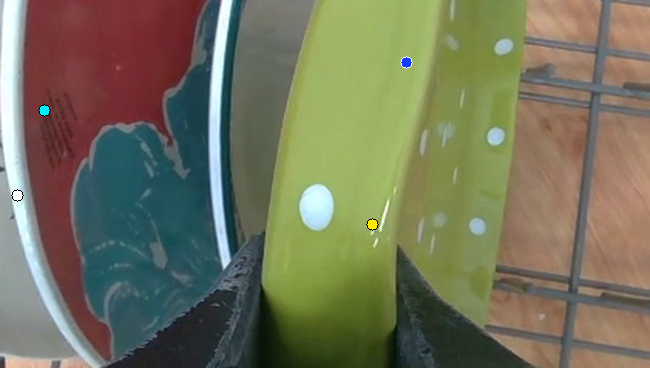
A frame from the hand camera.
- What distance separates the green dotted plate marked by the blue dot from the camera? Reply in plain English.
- The green dotted plate marked by the blue dot has a depth from the camera of 9.4 cm.
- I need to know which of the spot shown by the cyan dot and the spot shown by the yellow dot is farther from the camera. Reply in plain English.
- In terms of distance to the camera, between the spot shown by the cyan dot and the spot shown by the yellow dot the larger belongs to the spot shown by the cyan dot.
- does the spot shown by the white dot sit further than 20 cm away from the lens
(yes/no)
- No.
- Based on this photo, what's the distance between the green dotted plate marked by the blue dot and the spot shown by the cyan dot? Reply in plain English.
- The spot shown by the cyan dot lies at a distance from the green dotted plate marked by the blue dot of about 9.9 cm.
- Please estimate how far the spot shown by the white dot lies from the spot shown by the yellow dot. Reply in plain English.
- The spot shown by the white dot and the spot shown by the yellow dot are 9.0 cm apart.
